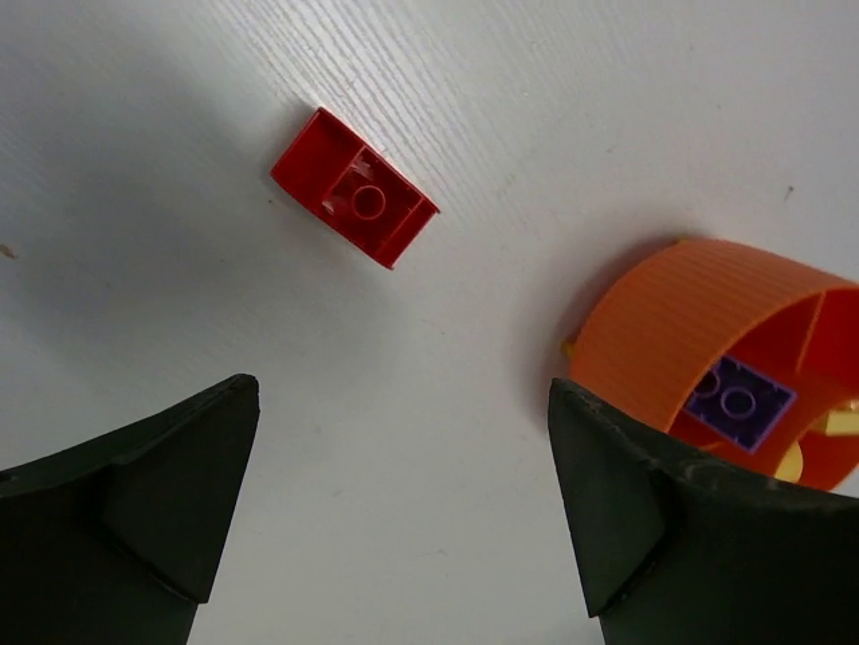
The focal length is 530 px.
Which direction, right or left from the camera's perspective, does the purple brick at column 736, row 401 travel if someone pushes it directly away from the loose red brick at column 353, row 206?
right
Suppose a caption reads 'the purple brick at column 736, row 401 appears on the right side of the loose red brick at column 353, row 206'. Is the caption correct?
yes
